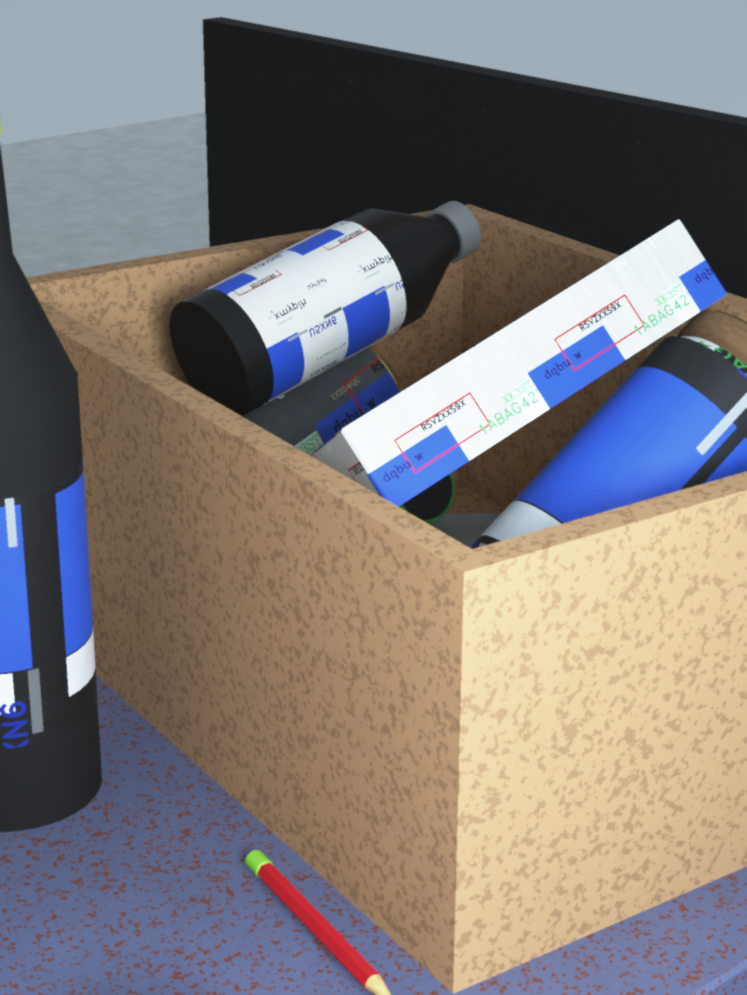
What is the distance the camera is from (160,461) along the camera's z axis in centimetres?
79.1

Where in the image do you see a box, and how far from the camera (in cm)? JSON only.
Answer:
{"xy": [524, 368], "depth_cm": 73.6}

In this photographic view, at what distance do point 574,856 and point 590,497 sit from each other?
0.452 ft

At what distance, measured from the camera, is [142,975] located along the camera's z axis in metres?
0.690

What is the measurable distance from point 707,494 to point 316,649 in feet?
0.520

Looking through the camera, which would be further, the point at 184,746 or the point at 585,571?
the point at 184,746

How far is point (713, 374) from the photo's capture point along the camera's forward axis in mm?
738

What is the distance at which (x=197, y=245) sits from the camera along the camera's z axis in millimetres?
4670

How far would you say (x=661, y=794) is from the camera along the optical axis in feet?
2.333

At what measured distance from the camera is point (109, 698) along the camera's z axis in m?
0.884

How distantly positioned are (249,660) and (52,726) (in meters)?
0.086

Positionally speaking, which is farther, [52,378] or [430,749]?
[52,378]

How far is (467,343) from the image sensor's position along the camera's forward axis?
1084 millimetres

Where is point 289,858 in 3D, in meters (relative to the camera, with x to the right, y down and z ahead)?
(-0.034, 0.147, 0.761)

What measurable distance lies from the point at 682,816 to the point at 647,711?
5.8 cm

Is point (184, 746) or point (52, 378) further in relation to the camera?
point (184, 746)

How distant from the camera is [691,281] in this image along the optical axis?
763mm

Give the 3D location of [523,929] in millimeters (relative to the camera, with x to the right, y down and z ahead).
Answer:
(56, 160, 691)
